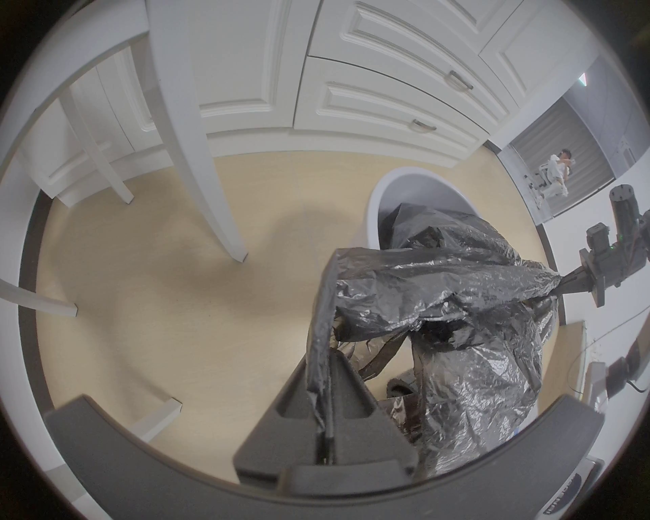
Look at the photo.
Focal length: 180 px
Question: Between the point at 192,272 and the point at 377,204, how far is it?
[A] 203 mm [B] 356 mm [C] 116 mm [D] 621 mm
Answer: [B]

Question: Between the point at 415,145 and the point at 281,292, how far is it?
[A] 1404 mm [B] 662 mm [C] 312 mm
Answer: [B]

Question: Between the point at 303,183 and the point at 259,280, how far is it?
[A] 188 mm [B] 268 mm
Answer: [B]

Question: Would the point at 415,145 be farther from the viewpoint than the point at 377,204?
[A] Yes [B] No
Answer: [A]

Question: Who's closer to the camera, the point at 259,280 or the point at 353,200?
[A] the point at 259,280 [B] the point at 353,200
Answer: [A]

